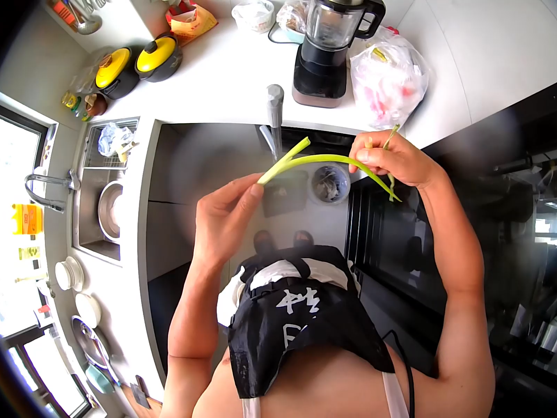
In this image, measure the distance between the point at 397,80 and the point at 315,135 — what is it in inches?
25.33

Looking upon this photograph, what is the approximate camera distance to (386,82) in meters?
0.537

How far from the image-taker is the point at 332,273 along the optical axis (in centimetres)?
48.1

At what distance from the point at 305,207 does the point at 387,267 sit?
763 mm

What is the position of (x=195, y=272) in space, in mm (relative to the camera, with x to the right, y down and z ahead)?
(-111, 84, 260)

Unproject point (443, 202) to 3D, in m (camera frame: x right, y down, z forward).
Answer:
(0.235, -0.007, 0.241)

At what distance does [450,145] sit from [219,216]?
609 mm

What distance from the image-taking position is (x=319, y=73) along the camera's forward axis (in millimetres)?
624

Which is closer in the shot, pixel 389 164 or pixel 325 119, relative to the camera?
pixel 389 164

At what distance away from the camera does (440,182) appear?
233 mm

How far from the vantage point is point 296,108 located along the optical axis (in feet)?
2.415

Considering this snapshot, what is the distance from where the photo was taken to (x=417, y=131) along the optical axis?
59.2 cm

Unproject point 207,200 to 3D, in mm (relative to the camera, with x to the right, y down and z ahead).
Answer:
(-84, -9, 245)

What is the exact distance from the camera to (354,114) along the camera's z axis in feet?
2.217

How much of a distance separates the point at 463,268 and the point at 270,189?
1.205 metres

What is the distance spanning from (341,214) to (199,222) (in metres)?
1.297

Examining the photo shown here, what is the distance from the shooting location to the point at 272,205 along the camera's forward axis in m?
1.361

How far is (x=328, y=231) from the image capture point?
142.2 centimetres

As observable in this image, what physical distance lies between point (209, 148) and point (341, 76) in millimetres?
727
